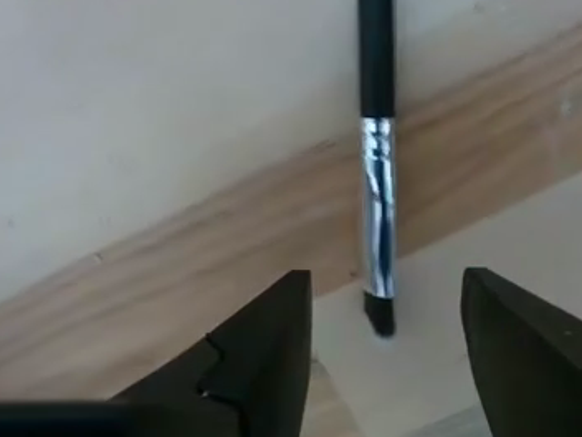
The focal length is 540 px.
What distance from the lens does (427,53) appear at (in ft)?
0.363

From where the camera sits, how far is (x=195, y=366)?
0.067m

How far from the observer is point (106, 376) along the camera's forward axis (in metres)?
0.143

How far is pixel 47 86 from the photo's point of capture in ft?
0.413

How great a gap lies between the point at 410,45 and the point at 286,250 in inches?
2.12

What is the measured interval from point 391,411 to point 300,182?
0.203ft

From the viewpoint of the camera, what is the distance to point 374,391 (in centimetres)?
13.3

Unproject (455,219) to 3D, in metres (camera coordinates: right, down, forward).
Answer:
(0.038, 0.000, 0.119)

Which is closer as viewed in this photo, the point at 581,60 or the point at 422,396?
the point at 581,60

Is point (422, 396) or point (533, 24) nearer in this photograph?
point (533, 24)

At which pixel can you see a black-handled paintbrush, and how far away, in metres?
[376,98], 0.112 metres

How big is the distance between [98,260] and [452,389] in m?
0.092

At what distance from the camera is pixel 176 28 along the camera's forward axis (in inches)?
4.64

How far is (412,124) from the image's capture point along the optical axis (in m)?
0.115

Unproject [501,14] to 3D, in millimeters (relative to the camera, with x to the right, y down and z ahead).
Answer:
(44, -43, 106)

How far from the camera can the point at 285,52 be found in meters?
0.115
